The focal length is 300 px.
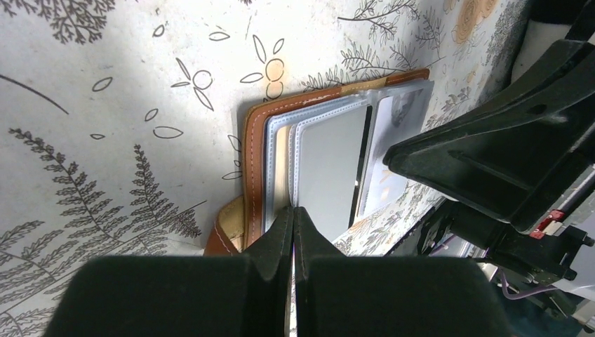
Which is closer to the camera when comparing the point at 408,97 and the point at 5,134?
the point at 5,134

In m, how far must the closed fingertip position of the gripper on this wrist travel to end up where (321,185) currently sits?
0.020

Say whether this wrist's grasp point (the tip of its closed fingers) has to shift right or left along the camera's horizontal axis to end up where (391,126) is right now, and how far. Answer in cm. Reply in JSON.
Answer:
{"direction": "right", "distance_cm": 5.8}

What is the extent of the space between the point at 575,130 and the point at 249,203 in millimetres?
171

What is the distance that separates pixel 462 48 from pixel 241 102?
21.8 centimetres

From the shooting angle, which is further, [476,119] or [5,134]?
[476,119]

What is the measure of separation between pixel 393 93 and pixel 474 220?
13.30 inches

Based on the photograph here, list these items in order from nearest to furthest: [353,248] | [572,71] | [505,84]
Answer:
[572,71] → [353,248] → [505,84]

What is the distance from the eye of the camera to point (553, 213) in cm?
16.3

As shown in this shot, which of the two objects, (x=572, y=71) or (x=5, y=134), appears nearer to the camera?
(x=5, y=134)

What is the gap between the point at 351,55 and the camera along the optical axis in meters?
0.150

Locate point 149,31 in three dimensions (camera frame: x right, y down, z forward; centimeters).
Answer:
(-4.2, -3.9, 8.3)

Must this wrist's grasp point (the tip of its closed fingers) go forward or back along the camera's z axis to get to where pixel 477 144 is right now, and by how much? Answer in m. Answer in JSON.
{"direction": "forward", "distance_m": 0.024}

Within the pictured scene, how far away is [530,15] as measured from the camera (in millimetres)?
349

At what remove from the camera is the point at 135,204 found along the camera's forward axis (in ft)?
0.333

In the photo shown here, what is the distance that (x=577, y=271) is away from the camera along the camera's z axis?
34.4cm

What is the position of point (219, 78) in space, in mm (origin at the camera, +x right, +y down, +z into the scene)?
(-28, -32, 104)

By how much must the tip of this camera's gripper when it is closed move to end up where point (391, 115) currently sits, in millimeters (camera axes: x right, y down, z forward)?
(57, -52, 30)

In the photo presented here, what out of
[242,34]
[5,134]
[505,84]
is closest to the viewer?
[5,134]

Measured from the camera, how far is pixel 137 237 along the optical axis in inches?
4.21

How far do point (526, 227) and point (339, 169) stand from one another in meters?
0.110

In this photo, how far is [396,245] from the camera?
35.5cm

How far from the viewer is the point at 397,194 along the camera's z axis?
23.9 cm

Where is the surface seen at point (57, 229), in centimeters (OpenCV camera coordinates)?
(-7.1, 1.7, 8.7)

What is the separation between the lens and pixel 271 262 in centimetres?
7.7

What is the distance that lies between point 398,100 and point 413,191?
0.160 m

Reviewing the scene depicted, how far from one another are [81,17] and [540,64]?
0.219 m
